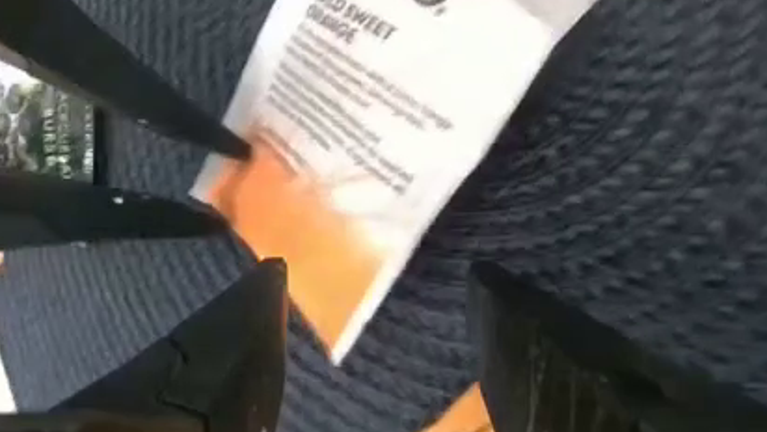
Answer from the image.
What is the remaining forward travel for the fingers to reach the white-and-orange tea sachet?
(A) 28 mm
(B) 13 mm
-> A
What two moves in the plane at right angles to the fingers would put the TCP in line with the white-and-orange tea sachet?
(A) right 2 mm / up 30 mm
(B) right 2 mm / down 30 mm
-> A
